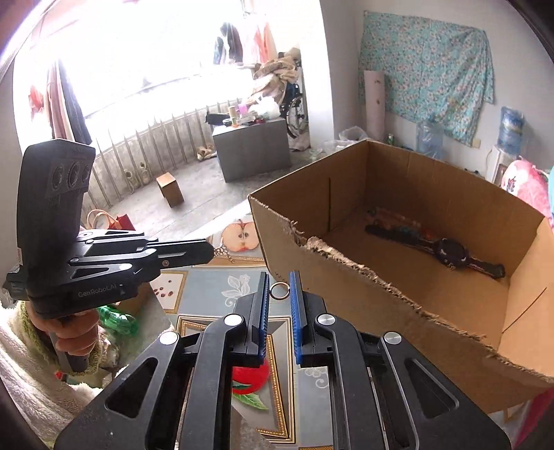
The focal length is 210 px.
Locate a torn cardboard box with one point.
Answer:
(398, 287)

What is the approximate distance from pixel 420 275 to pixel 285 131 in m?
1.434

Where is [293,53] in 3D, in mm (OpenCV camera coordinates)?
(110, -1817, 1691)

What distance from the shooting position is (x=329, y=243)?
263mm

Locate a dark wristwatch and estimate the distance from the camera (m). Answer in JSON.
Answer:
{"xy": [452, 253], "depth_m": 0.199}

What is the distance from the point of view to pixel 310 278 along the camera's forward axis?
0.147 meters

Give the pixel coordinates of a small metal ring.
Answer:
(280,290)

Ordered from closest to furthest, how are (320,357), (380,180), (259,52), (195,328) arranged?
(320,357), (195,328), (380,180), (259,52)

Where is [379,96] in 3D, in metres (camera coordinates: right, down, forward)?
(0.862, -1.158, 1.487)

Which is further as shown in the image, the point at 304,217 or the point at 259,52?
the point at 259,52

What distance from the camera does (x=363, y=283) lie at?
0.102 m

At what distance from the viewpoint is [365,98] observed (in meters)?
1.628

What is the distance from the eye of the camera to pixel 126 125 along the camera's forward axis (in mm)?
1446

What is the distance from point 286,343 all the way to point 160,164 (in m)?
2.240

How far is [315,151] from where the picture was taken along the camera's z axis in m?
1.782

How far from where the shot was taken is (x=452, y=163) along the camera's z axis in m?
1.473

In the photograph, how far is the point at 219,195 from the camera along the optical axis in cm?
141.1

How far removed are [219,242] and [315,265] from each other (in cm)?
19.1

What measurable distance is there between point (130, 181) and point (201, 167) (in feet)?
2.570

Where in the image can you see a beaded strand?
(391, 216)

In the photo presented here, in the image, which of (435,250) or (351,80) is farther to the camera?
(351,80)
